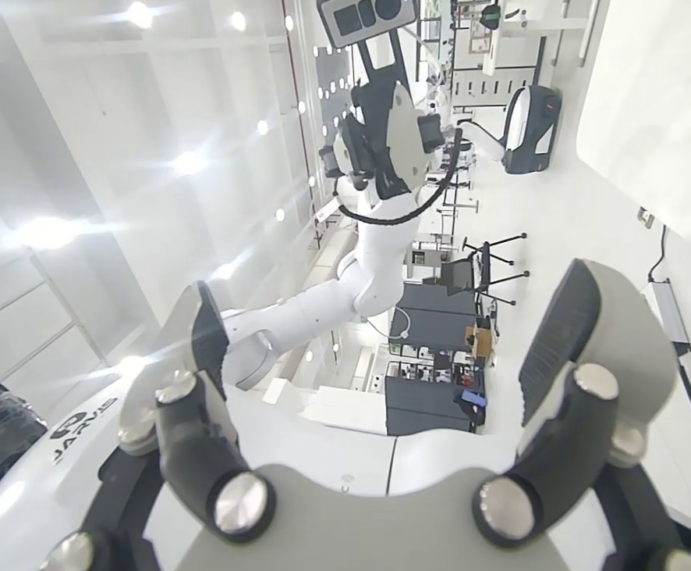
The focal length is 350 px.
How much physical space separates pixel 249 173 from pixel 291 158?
114.4 cm

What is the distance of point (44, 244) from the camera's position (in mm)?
4175

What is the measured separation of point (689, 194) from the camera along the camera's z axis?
0.29 meters

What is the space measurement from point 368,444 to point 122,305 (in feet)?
17.90

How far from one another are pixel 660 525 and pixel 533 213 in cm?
345.9

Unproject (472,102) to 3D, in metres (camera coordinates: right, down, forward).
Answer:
(1.256, -1.803, 3.170)

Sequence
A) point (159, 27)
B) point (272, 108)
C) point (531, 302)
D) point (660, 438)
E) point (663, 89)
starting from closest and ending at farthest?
point (663, 89) < point (660, 438) < point (531, 302) < point (159, 27) < point (272, 108)

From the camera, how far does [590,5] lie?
76.44 inches

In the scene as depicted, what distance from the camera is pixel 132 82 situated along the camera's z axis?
433.8 cm

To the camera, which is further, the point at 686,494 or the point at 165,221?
the point at 165,221

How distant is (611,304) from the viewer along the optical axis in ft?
0.24

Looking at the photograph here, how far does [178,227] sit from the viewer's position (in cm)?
510.4

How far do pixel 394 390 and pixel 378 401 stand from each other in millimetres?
433

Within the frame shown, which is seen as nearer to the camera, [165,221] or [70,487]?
[70,487]

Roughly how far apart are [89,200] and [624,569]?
526.9 centimetres

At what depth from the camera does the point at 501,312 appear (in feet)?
13.79

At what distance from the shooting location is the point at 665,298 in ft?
3.92

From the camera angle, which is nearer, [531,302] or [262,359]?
[262,359]

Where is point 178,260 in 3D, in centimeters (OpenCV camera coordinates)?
(-234.9, -38.7, 520.0)

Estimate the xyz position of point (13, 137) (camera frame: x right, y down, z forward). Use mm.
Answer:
(-3421, -1559, 3855)

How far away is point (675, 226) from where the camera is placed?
301 millimetres

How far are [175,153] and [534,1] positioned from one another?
4.67m

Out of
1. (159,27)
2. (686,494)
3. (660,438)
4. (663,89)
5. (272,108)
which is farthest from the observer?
(272,108)
